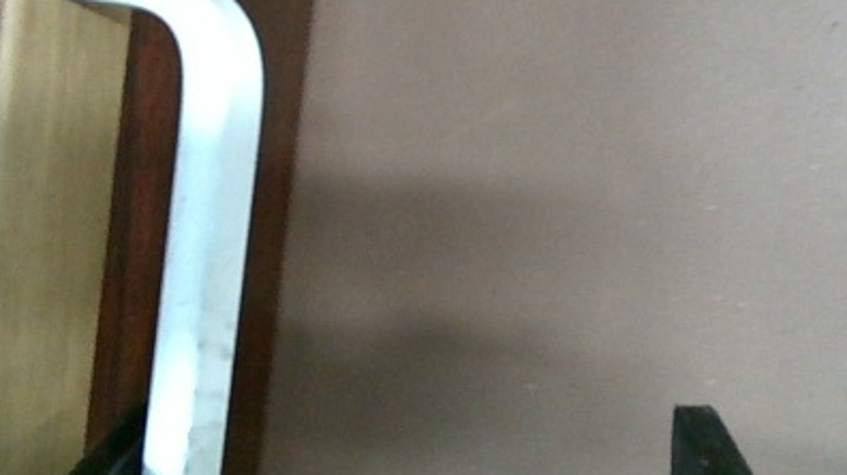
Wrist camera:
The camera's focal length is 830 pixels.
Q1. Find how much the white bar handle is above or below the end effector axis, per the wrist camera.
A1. up by 7.9cm

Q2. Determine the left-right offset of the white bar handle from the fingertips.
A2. left by 2.8cm

